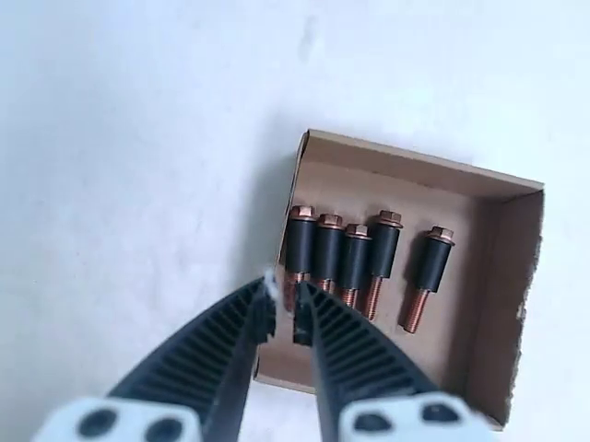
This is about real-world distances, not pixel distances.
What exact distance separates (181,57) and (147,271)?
14.8 cm

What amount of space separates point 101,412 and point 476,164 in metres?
0.280

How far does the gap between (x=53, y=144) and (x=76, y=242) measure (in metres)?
0.069

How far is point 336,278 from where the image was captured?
27.2 centimetres

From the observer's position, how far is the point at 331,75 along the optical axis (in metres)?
0.291

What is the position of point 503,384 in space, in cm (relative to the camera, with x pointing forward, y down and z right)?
(24.9, 9.7, 11.9)

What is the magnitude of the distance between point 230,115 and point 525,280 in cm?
21.6

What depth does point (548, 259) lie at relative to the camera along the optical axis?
0.965 feet

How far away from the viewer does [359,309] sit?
28.2 cm

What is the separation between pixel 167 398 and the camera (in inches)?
3.25

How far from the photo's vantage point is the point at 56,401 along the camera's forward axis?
27.6cm

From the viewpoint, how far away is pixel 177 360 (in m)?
0.094

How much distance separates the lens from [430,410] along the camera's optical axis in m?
0.078

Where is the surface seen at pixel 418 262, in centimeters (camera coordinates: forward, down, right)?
(28.8, 2.9, 8.0)
